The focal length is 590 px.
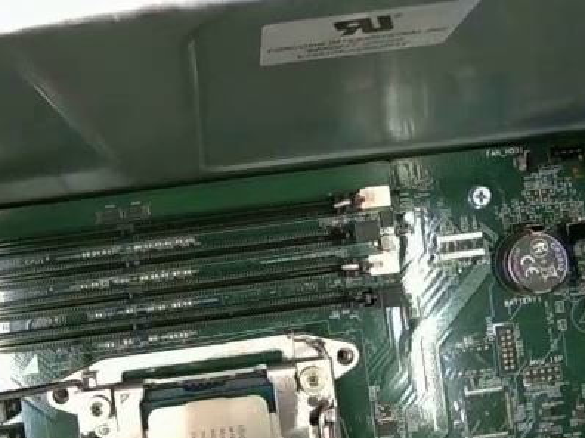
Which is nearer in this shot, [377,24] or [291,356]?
[377,24]

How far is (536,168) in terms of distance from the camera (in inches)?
8.23

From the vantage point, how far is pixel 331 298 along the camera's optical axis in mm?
193

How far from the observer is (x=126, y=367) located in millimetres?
182

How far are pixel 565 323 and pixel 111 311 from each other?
0.152 metres

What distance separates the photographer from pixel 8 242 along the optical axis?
0.181 metres

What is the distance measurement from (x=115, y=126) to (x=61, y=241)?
7.8 cm

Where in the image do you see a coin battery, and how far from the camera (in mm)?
[532, 261], 200 mm

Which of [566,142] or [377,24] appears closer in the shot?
[377,24]

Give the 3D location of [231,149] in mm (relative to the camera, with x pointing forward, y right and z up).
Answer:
(162, -17, 19)

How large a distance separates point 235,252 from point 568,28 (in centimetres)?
11.5

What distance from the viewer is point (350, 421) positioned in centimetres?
19.2

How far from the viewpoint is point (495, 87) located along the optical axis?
138 mm

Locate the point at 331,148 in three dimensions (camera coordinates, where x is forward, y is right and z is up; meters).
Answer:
(0.184, 0.011, 0.021)

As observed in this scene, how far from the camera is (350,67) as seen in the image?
4.16 inches

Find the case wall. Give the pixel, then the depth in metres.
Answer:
(195, 83), 0.102 metres

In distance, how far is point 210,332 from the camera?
0.187 metres

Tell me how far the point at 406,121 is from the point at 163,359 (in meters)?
0.103

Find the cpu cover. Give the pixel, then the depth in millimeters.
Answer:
[319, 428], 185 millimeters

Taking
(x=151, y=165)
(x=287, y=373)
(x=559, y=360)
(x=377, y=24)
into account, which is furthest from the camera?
(x=559, y=360)
